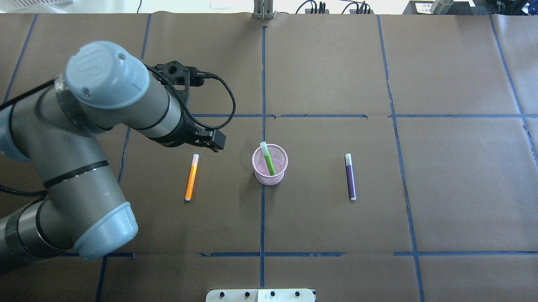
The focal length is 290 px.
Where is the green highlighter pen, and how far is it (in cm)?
(263, 146), 75.1 cm
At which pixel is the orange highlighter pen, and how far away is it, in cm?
(195, 160), 84.1 cm
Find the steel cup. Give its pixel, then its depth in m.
(439, 7), 1.073 m
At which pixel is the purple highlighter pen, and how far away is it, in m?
(351, 179), 0.818 m
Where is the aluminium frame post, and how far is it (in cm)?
(263, 9), 99.2 cm
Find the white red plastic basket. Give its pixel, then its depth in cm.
(6, 6), 114.1 cm
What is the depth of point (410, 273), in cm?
74.1
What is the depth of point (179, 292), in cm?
72.1
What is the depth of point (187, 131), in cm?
49.4
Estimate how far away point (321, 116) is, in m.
0.90
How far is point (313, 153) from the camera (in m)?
0.86
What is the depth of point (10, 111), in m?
0.34
